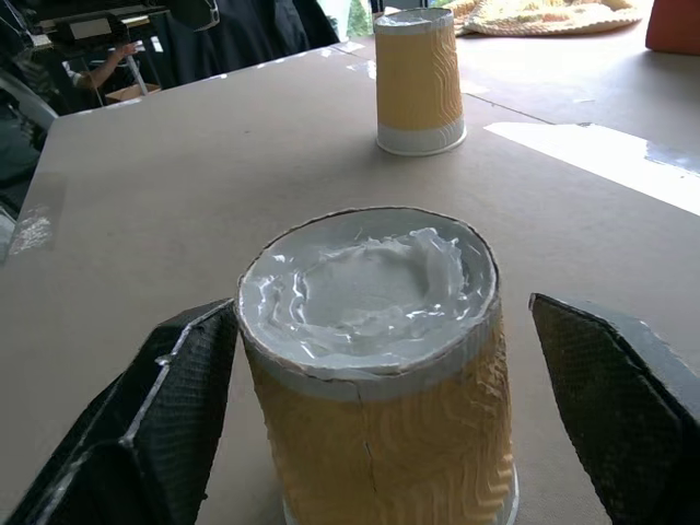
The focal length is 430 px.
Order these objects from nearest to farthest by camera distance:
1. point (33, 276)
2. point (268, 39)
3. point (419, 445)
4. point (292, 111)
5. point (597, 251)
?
point (419, 445)
point (597, 251)
point (33, 276)
point (292, 111)
point (268, 39)

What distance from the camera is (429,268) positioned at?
0.280 ft

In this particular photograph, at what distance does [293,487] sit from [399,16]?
0.990 feet

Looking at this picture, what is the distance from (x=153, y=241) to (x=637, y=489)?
0.902 feet

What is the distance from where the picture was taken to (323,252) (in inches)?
3.89

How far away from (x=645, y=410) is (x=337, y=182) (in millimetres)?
255

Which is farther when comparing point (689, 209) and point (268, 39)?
point (268, 39)

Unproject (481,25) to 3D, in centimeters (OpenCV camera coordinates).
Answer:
(17.7, -29.9, 54.0)

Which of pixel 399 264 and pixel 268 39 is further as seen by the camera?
pixel 268 39

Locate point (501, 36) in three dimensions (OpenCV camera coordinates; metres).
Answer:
(0.199, -0.282, 0.533)

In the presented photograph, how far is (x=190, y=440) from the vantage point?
0.071 metres

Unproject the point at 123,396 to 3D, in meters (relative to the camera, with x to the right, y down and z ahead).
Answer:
(-0.031, 0.019, 0.062)

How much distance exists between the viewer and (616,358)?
0.070 metres

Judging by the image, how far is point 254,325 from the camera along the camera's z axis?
3.21 inches

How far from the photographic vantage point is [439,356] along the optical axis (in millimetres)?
75

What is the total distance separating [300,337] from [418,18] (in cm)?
28.0

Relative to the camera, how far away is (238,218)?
0.928 feet

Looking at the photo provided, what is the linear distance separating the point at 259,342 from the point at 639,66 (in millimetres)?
453

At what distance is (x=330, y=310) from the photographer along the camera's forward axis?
8.3cm

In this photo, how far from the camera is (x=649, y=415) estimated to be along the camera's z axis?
0.062 meters

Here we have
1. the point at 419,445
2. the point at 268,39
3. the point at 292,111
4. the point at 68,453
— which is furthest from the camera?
the point at 268,39

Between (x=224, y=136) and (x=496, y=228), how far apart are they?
285 millimetres
